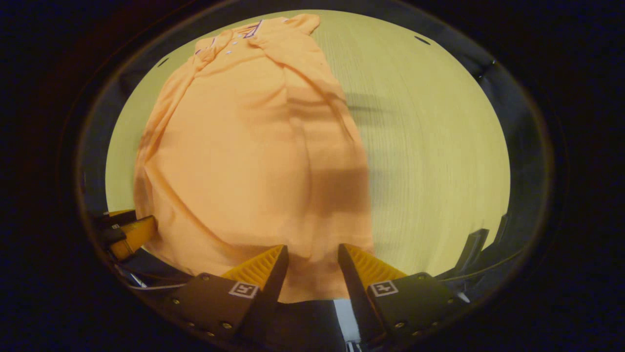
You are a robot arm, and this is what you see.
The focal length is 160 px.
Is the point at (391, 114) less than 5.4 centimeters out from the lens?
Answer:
No
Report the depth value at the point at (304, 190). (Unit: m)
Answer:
0.126
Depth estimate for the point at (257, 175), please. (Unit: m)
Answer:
0.124
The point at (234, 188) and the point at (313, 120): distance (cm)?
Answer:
9.6
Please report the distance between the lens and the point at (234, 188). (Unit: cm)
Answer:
12.3
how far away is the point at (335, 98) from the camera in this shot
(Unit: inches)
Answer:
5.1
